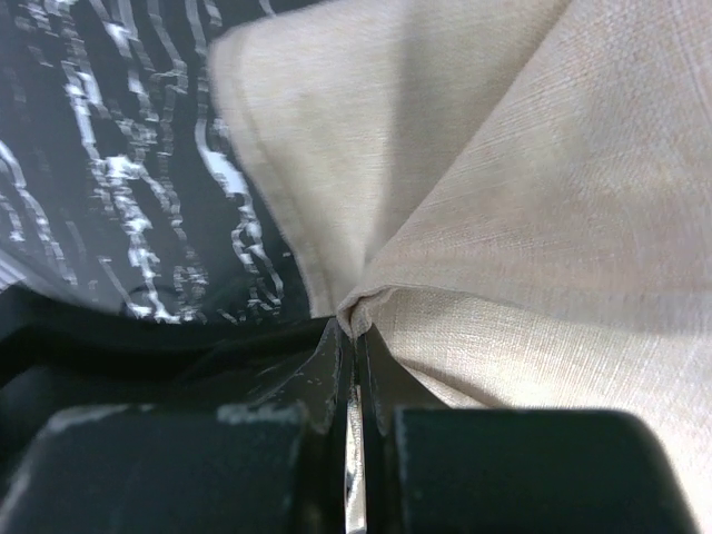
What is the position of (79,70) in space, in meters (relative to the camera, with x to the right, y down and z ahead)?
(-0.134, -0.096, 0.206)

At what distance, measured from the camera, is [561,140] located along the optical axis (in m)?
0.11

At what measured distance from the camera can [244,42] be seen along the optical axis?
5.36 inches

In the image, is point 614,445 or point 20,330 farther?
point 20,330

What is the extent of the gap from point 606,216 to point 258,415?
106 millimetres

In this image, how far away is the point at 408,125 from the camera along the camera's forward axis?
129mm

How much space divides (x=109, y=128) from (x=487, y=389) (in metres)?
0.22

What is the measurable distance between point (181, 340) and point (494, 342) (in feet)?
0.34

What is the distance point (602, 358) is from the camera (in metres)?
0.13

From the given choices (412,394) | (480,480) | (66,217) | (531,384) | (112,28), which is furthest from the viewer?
(66,217)

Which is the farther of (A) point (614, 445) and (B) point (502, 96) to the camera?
(B) point (502, 96)

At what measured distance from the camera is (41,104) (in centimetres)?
23.9

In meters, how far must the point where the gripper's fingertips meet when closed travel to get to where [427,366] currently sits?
0.04

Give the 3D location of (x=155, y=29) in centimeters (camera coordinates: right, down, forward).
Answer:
(-7.9, -9.4, 16.7)

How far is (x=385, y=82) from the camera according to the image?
0.12 m

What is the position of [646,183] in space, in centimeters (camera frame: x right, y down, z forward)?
(6.8, -2.1, 10.2)

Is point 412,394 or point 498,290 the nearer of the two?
point 412,394

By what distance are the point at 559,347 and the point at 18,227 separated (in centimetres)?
41.9

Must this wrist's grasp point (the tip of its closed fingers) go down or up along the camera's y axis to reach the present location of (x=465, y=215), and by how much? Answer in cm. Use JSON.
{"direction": "up", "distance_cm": 3.6}

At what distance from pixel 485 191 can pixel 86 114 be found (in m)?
0.21

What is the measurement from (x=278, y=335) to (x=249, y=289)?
0.237 ft

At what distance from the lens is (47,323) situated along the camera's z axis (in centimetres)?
11.1

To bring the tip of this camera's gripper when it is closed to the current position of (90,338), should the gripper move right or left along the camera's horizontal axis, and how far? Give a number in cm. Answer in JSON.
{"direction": "left", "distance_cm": 7.2}

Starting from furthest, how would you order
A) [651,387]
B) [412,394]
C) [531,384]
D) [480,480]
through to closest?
[531,384] > [651,387] > [412,394] > [480,480]

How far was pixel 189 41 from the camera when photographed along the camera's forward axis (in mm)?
161

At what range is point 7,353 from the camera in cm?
10.5

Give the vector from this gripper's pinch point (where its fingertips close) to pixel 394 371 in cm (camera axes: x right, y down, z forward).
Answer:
(0.9, 0.2, -5.4)
